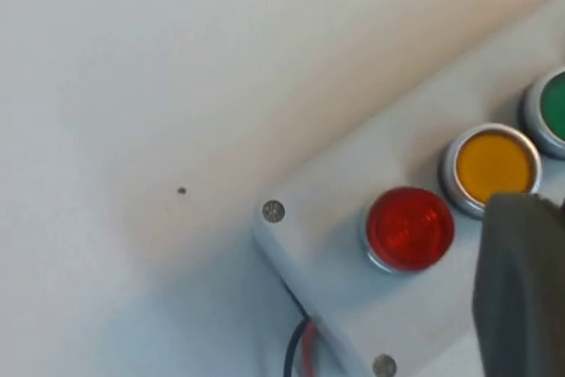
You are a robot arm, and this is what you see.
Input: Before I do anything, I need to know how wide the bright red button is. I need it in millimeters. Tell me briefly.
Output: Edge to edge, the bright red button spans 26 mm.
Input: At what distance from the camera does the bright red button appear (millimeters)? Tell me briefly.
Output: The distance from the camera to the bright red button is 248 mm.
